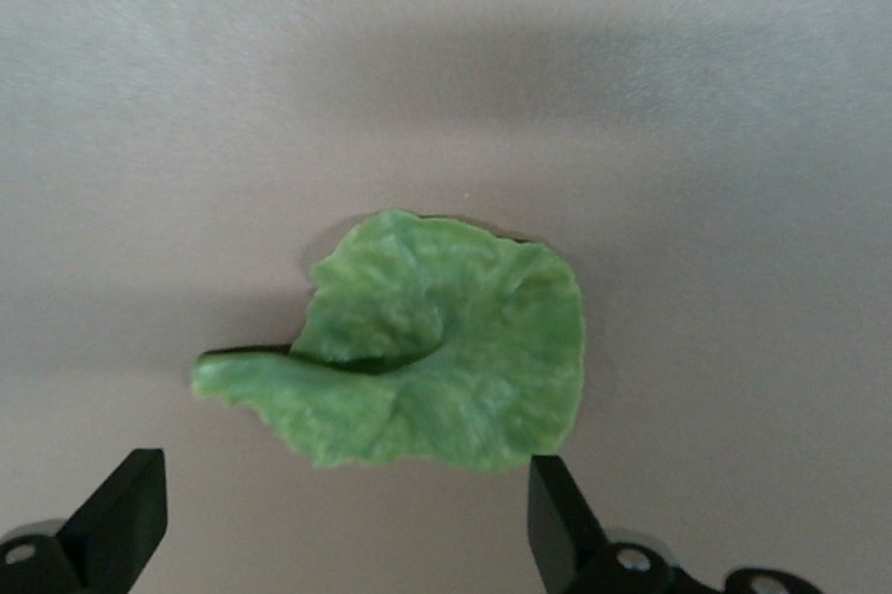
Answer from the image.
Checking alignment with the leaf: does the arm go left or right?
right

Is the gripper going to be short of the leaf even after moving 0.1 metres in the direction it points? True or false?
false

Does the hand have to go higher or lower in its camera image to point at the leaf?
up

